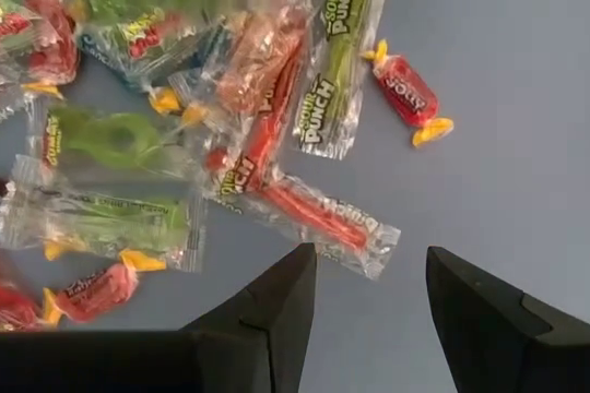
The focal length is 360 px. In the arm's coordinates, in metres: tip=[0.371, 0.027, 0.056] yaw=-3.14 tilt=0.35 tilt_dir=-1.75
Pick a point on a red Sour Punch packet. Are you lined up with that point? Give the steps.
Red Sour Punch packet: at (317, 218)
Going straight down, the gripper lands at: (356, 236)
Offset right in the image: about -0.019 m
Offset up in the image: about 0.008 m
Image right, in the arm's axes = (cos(yaw), sin(yaw)) = (cos(-3.14), sin(-3.14)) = (-1.000, -0.002)
Image up, in the arm's axes = (-sin(yaw), cos(yaw)) = (0.002, -1.000)
Move = offset right * image right + offset up * image up = -0.019 * (-1.000, -0.002) + 0.008 * (0.002, -1.000) = (0.019, -0.008) m
Goal = tip + move = (0.371, 0.027) + (0.019, -0.008) = (0.390, 0.019) m
Length of the move = sqrt(0.019^2 + (-0.008)^2) = 0.021 m
Lined up (within 0.02 m)? 0.021 >= 0.02, so no
